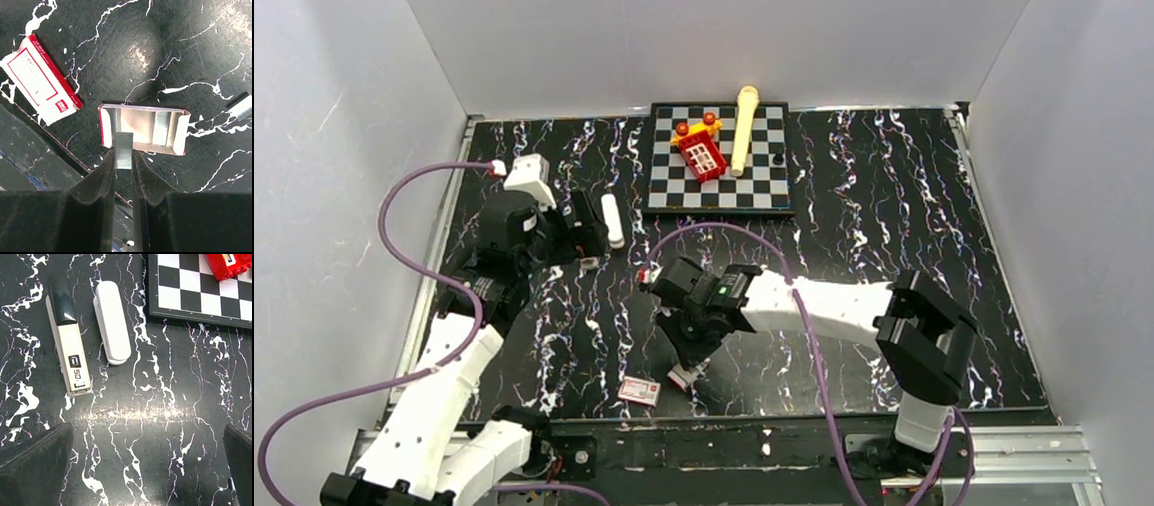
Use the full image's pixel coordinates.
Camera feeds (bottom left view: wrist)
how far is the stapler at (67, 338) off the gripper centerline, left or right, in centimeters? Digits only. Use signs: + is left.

+10.1

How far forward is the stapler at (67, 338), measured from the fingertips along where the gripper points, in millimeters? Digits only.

177

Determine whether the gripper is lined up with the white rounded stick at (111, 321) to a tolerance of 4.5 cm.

No

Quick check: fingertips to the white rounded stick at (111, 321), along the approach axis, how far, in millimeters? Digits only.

215

